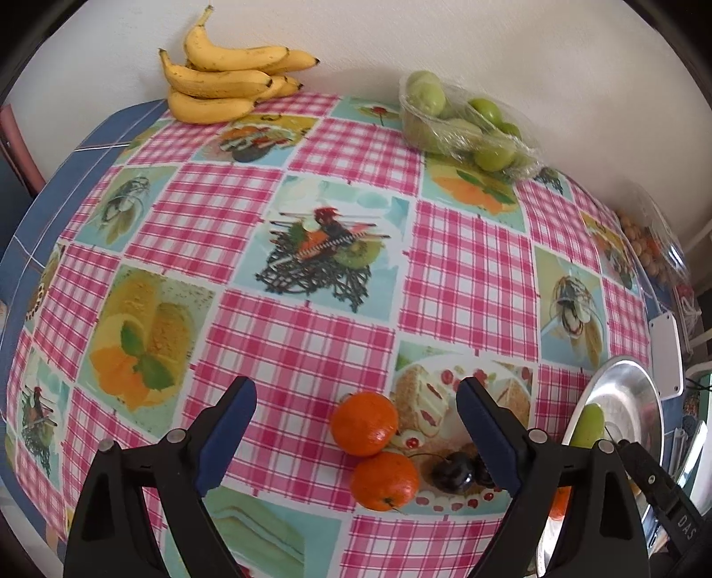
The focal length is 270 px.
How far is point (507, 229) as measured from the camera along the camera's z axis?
0.761 feet

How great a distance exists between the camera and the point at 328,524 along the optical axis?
0.129 metres

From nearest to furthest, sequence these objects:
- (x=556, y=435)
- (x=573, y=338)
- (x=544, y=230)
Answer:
(x=556, y=435), (x=573, y=338), (x=544, y=230)

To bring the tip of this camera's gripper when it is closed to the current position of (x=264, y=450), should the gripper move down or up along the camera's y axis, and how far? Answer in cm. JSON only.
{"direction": "down", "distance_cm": 5.4}

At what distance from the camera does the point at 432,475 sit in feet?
0.452

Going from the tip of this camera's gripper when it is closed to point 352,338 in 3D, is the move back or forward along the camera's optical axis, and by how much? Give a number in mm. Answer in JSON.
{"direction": "forward", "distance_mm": 48}

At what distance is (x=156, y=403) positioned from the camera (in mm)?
144

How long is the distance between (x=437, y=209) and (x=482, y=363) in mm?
139

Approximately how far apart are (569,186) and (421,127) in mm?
277

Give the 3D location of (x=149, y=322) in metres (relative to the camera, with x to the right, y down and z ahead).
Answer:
(-0.157, 0.013, 0.166)

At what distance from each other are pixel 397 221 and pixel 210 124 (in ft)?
0.966

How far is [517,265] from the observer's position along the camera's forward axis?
0.217 meters

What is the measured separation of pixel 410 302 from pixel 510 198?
7.42 inches

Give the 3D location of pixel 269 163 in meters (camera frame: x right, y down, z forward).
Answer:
(-0.085, -0.141, 0.235)

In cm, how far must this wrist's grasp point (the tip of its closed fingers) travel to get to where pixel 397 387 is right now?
5.1

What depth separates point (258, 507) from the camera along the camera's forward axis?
128 mm

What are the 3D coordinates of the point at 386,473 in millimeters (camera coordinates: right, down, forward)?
(16, 86, 120)

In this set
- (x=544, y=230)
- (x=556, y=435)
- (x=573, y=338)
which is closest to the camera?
(x=556, y=435)

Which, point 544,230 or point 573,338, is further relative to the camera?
point 544,230

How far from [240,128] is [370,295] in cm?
27.3

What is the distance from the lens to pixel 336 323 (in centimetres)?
18.1

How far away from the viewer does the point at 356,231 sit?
0.212m

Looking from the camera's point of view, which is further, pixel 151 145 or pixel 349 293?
pixel 151 145

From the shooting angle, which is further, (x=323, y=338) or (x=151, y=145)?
(x=151, y=145)

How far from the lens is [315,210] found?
0.710ft

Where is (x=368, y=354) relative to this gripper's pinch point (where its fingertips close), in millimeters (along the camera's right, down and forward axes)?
(9, -3, 45)

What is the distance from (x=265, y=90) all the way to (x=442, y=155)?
0.227 meters
